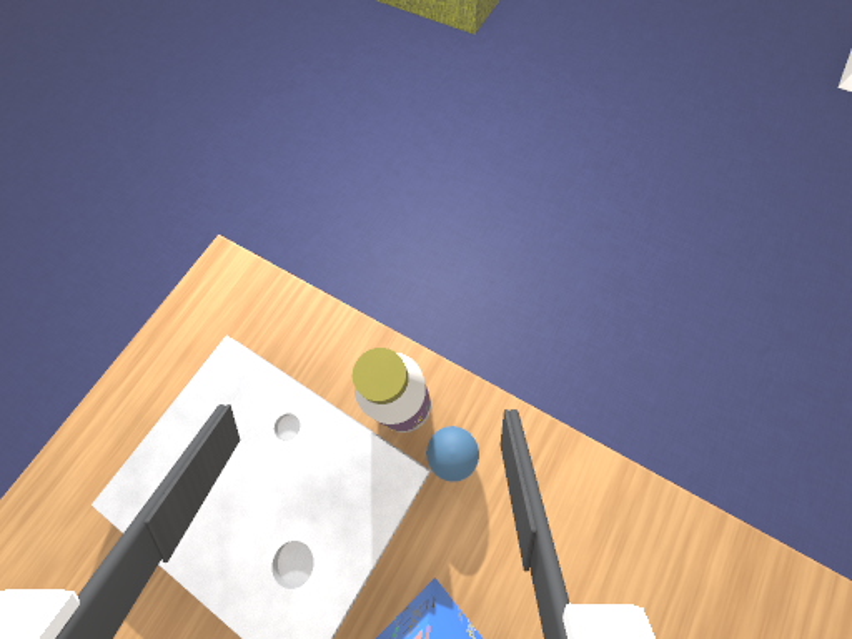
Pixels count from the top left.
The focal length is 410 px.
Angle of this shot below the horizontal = 70 degrees
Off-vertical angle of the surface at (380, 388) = 90 degrees
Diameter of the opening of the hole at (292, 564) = 2.9 centimeters
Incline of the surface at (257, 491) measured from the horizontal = 0 degrees
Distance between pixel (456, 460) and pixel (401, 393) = 8.9 centimeters
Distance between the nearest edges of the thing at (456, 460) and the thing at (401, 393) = 1.4 centimeters
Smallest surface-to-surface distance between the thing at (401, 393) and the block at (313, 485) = 0.9 centimeters
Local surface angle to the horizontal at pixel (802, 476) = 0 degrees
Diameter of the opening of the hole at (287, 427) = 2.0 centimeters
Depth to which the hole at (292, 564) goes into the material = 1.0 centimeters
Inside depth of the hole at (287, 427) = 0.7 centimeters
